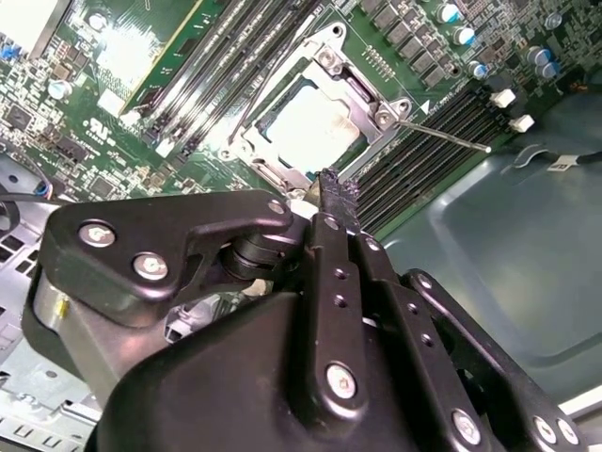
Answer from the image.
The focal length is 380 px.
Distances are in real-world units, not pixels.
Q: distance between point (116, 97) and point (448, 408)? roughly 222mm
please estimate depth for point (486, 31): 194mm, roughly.
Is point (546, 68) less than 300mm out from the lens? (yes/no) Yes
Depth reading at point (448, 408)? The camera is 67mm from point (448, 408).
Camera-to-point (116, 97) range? Close to 211mm.
